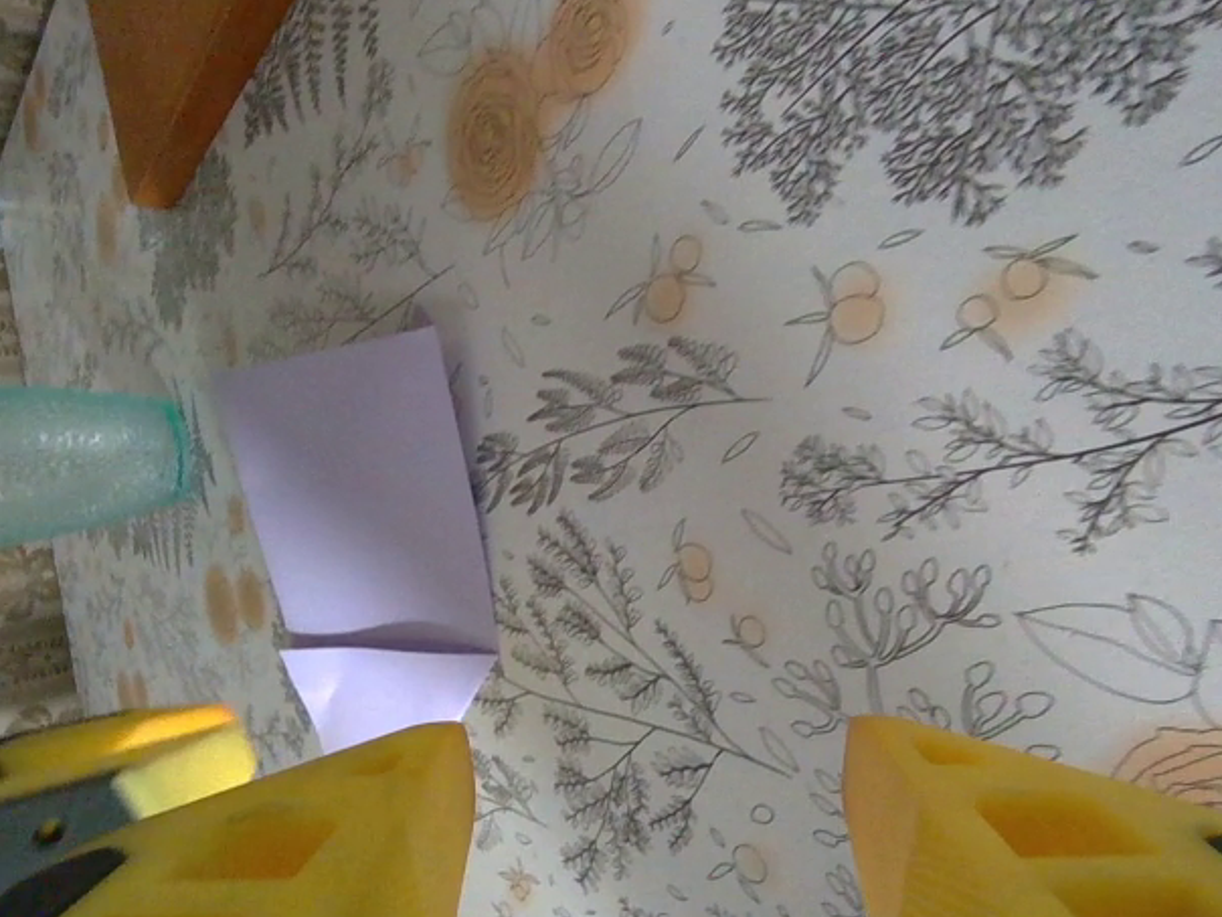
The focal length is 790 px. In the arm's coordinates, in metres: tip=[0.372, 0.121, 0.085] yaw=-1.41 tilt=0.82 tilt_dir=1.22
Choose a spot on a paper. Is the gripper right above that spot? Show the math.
Paper: at (371, 488)
Spot straight below the gripper: (922, 625)
Error right in the image ≈ -0.177 m
Error up in the image ≈ 0.016 m
Image right, in the arm's axes = (cos(yaw), sin(yaw)) = (cos(-1.41), sin(-1.41)) = (0.160, -0.987)
Image up, in the arm's axes = (-sin(yaw), cos(yaw)) = (0.987, 0.160)
Move = error right · image right + error up · image up = -0.177 · (0.160, -0.987) + 0.016 · (0.987, 0.160) = (-0.013, 0.177) m
Target = tip + move = (0.372, 0.121) + (-0.013, 0.177) = (0.359, 0.298) m
Distance to move = √((-0.013)² + 0.177²) = 0.177 m
Lined up (within 0.02 m)? 0.177 ≥ 0.02, so no
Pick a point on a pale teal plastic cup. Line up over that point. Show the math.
Pale teal plastic cup: at (88, 460)
Spot straight below the gripper: (922, 625)
Error right in the image ≈ -0.374 m
Error up in the image ≈ 0.020 m
Image right, in the arm's axes = (cos(yaw), sin(yaw)) = (cos(-1.41), sin(-1.41)) = (0.160, -0.987)
Image up, in the arm's axes = (-sin(yaw), cos(yaw)) = (0.987, 0.160)
Move = error right · image right + error up · image up = -0.374 · (0.160, -0.987) + 0.020 · (0.987, 0.160) = (-0.040, 0.372) m
Target = tip + move = (0.372, 0.121) + (-0.040, 0.372) = (0.332, 0.493) m
Distance to move = √((-0.040)² + 0.372²) = 0.374 m
Lined up before the move (within 0.02 m)? 0.374 ≥ 0.02, so no
